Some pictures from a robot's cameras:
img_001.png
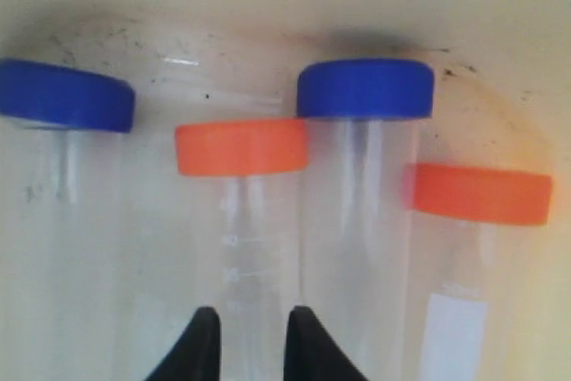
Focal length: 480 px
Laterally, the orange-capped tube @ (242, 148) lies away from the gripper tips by 2mm left.
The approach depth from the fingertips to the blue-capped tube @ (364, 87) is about 12mm.
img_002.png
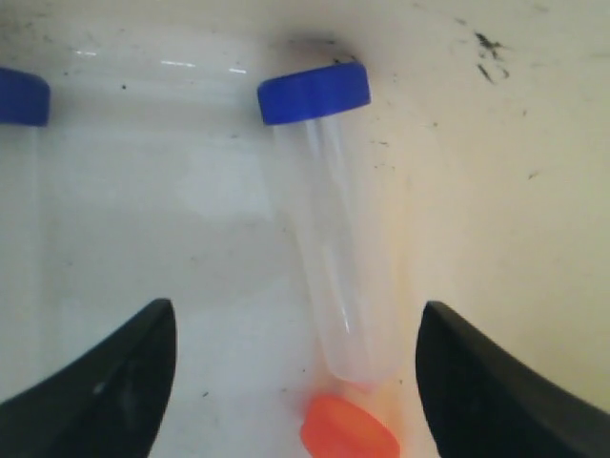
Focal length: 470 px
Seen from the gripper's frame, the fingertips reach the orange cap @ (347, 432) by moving 16mm right, 53mm down and 21mm forward.
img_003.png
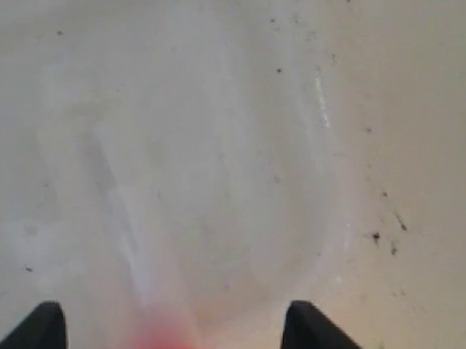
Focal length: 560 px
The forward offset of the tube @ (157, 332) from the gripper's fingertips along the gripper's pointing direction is 64mm.
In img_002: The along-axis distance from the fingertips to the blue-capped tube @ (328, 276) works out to 48mm.
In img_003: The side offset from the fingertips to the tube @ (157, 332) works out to 6mm left.
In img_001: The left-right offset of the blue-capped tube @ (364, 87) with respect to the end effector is 26mm right.
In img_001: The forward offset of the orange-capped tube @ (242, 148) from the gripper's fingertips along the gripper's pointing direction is 13mm.
